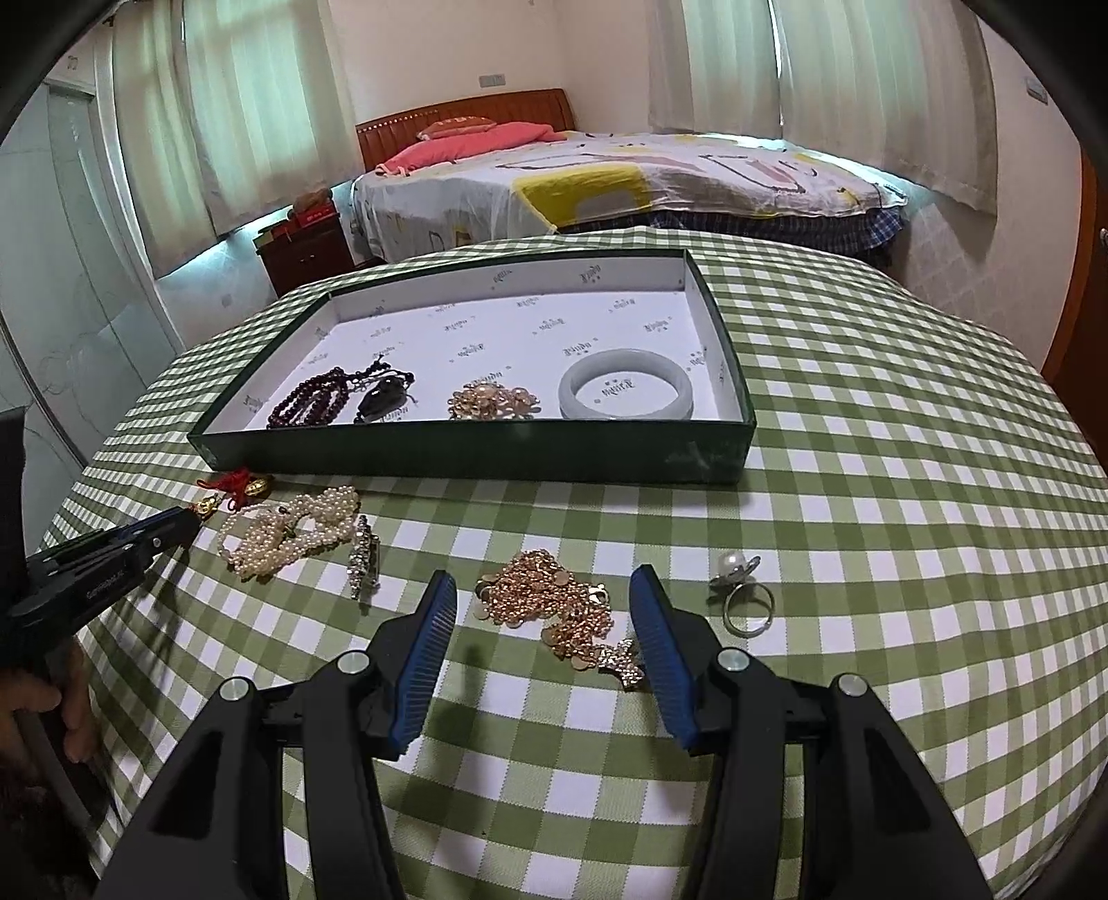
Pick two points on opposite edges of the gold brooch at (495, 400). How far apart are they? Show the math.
Real span: about 4.9 cm
Edges: (448, 400), (537, 400)
Span in pixels = 537 - 448 = 89 px
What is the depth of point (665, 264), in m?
0.292
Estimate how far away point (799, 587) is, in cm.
13.3
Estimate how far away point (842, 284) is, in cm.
30.2
